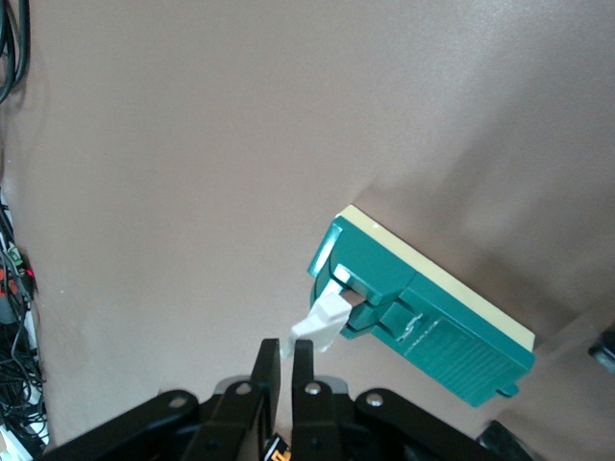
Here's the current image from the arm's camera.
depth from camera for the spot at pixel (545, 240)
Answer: That's 17.0 centimeters.
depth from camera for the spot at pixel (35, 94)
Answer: That's 35.7 centimeters.
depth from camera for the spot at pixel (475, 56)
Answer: That's 15.8 centimeters.
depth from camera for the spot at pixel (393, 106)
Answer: That's 18.3 centimeters.
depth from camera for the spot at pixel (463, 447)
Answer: That's 9.1 centimeters.
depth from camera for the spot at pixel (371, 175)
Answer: That's 20.4 centimeters.
